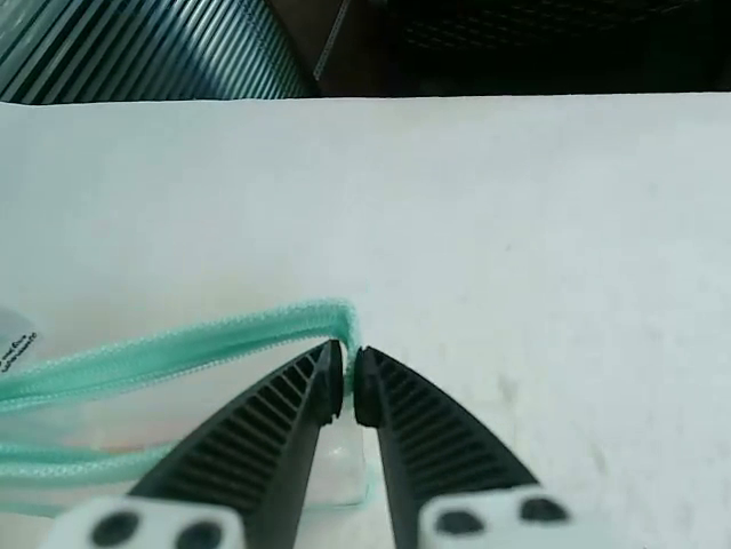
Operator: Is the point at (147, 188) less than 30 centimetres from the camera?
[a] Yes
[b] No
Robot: [b]
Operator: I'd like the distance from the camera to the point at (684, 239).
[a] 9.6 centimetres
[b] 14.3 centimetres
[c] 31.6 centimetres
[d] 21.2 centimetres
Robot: [c]
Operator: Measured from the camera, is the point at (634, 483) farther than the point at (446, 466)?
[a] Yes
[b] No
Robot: [a]
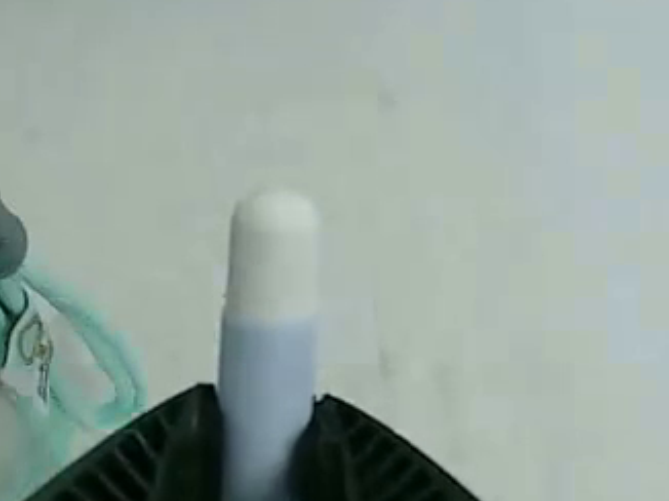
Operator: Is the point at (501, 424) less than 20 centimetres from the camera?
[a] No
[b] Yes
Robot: [a]
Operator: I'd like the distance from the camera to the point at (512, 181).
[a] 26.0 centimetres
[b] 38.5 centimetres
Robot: [b]
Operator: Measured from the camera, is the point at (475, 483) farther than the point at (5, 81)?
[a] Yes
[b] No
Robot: [b]
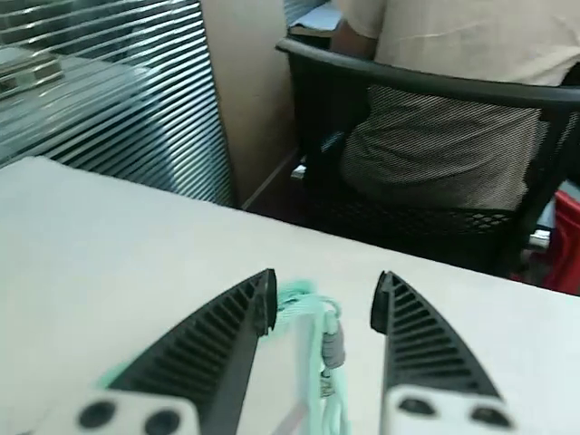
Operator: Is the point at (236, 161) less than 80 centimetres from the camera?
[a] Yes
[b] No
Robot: [b]
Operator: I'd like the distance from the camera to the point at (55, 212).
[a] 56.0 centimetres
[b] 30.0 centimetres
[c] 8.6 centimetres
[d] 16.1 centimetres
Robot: [a]
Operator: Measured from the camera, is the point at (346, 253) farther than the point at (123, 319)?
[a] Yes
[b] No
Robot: [a]
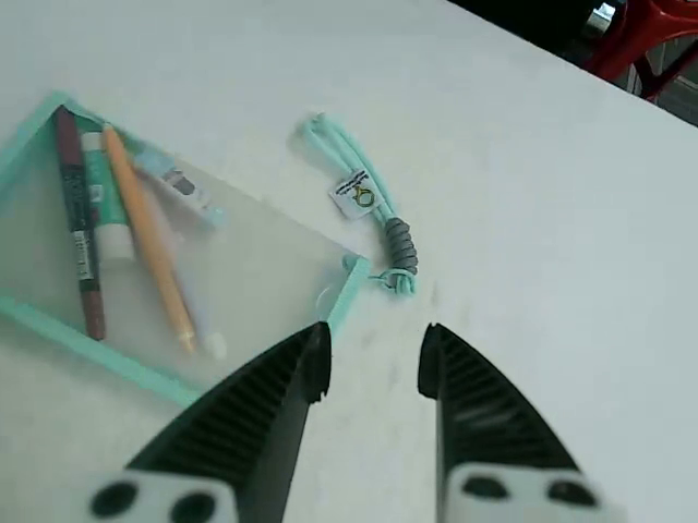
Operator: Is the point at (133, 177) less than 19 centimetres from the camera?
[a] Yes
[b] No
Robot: [b]
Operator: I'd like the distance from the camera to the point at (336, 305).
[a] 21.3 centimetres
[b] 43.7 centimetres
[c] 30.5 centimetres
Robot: [c]
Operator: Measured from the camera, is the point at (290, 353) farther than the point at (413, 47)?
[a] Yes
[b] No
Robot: [b]
